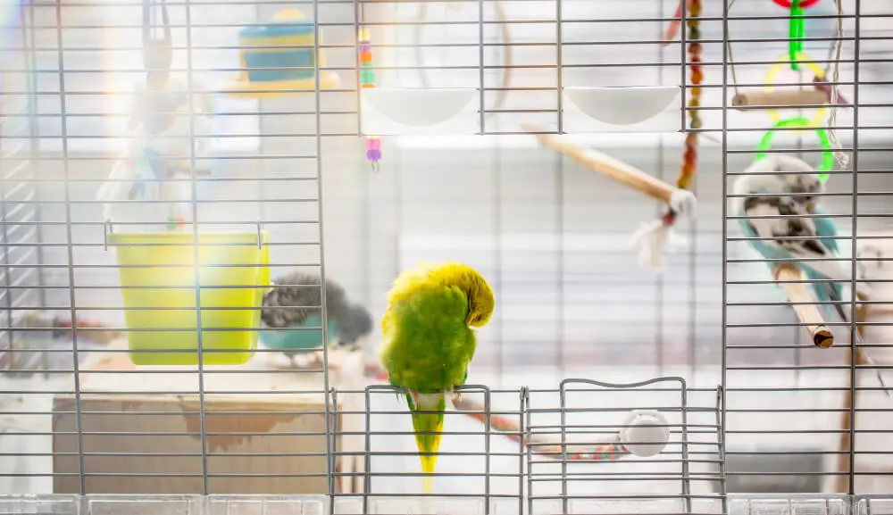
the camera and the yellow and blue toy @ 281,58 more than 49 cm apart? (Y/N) Y
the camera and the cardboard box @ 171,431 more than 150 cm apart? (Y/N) N
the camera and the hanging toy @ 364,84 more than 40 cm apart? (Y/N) Y
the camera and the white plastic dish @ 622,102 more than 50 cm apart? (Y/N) Y
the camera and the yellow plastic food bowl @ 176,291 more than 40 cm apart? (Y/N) Y
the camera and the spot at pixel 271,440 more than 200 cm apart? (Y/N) N
